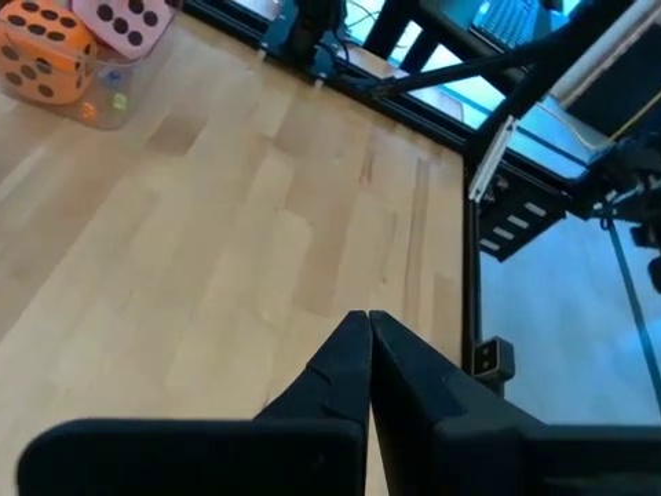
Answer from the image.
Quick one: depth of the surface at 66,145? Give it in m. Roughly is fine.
The depth is 0.49 m.
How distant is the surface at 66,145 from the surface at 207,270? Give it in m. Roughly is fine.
approx 0.21 m
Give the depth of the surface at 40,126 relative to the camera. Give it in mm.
I'd say 488 mm.
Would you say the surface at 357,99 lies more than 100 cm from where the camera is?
No
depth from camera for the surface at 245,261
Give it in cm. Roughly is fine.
51 cm, roughly.
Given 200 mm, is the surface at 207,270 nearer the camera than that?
No
